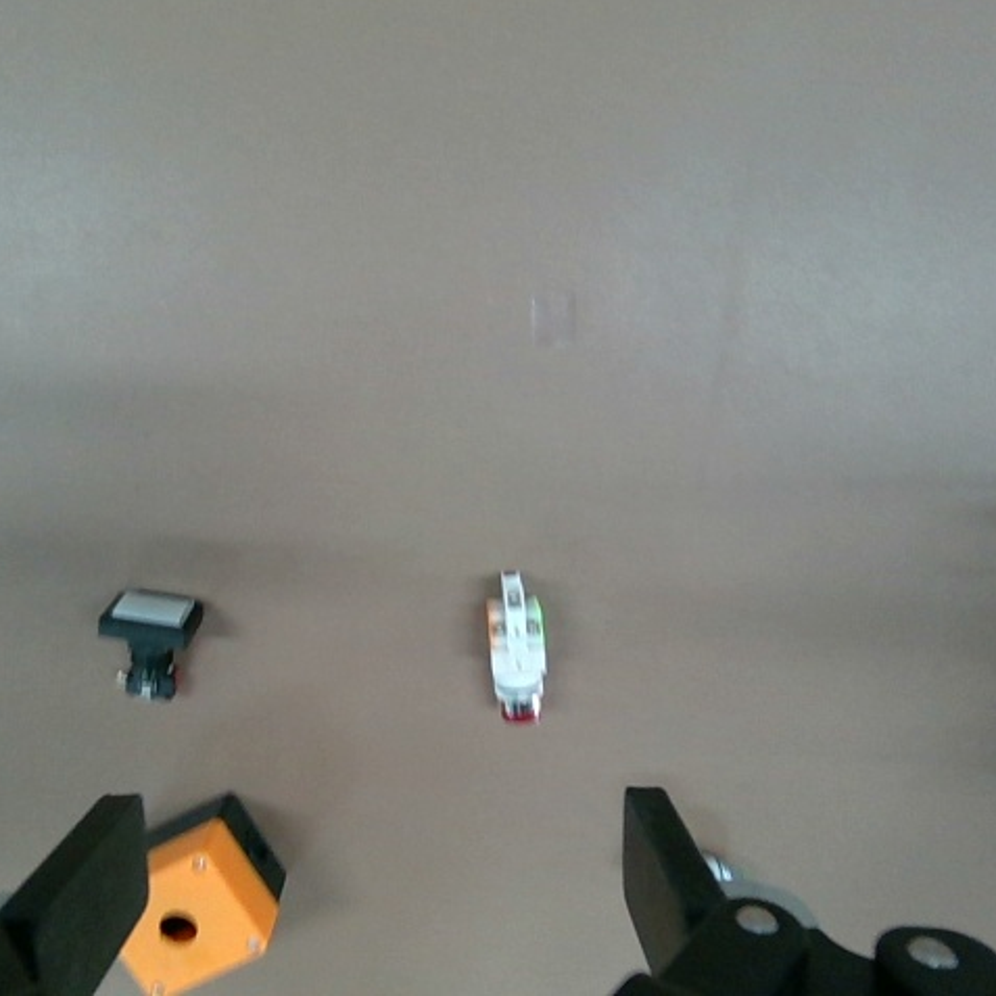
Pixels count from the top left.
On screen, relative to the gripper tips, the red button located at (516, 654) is higher.
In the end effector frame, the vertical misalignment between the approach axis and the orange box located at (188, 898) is 181 mm down.
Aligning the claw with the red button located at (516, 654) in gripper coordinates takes 51 mm right and 45 mm down.
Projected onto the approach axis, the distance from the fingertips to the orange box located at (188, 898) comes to 267 mm.
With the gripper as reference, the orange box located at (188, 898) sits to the left.
